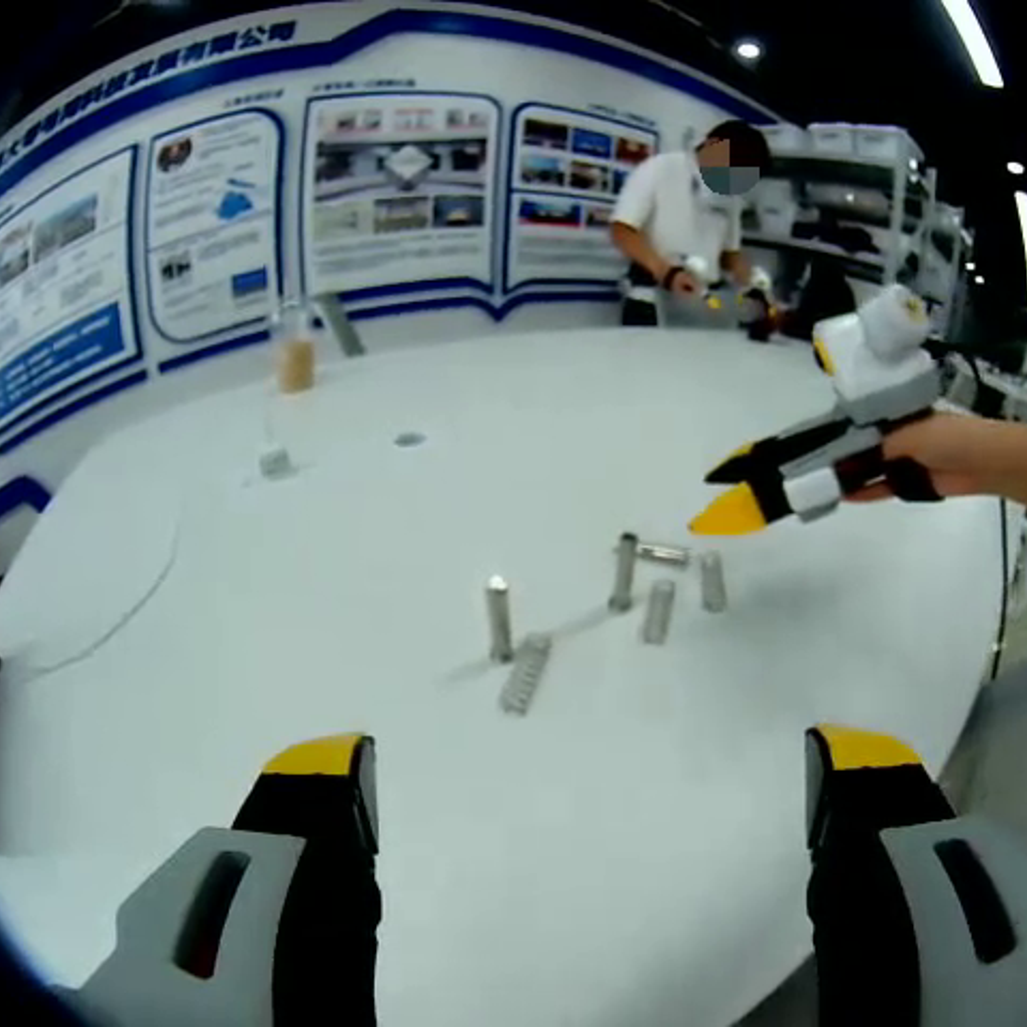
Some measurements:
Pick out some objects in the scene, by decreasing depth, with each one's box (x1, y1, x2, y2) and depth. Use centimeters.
white storage box: [749, 180, 798, 237]; 204.5 cm
small clear plastic object: [259, 443, 293, 479]; 41.4 cm
metal cylinder: [638, 541, 691, 569]; 35.6 cm
metal cylinder: [700, 552, 727, 614]; 34.4 cm
metal cylinder: [608, 533, 638, 612]; 30.5 cm
metal cylinder: [642, 580, 676, 646]; 29.3 cm
metal spring: [501, 633, 552, 717]; 26.8 cm
metal cylinder: [486, 576, 514, 663]; 23.6 cm

